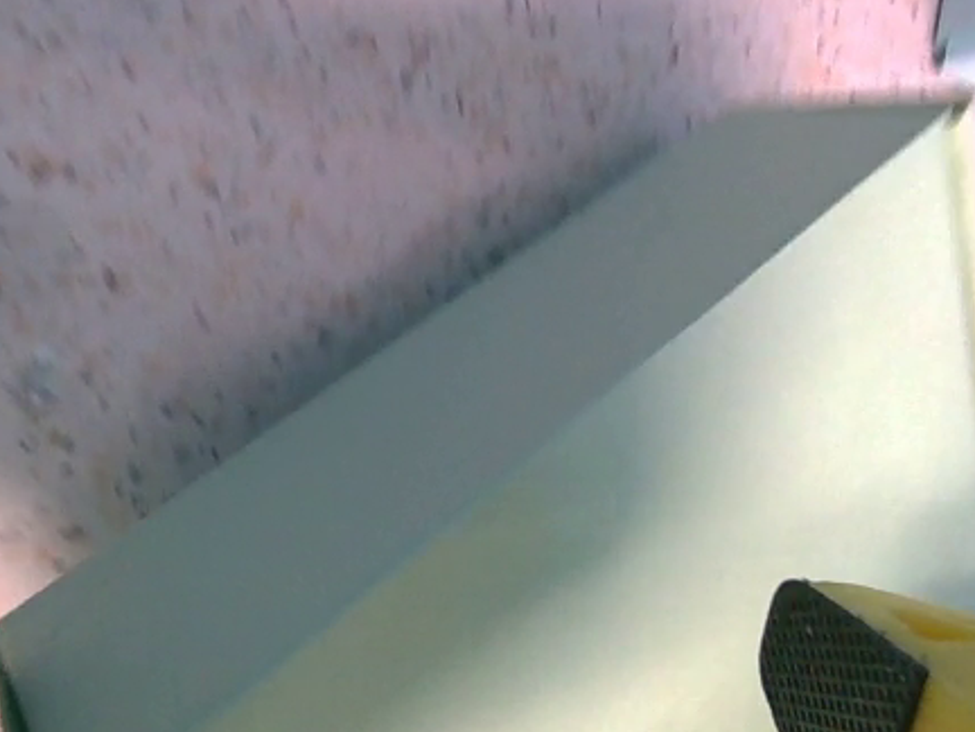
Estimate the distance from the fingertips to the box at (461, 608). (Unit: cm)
Distance from the claw tips to the box at (461, 608) is estimated at 1.5 centimetres.
